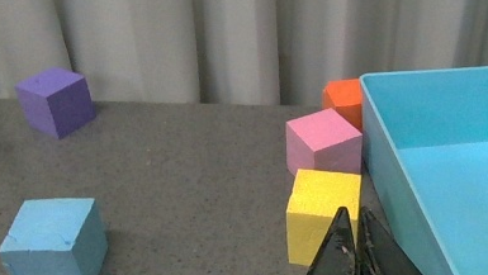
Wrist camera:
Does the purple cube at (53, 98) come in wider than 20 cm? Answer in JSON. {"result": false}
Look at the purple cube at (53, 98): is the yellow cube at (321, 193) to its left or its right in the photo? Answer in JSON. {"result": "right"}
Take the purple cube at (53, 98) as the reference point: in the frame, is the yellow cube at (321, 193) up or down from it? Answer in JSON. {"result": "down"}
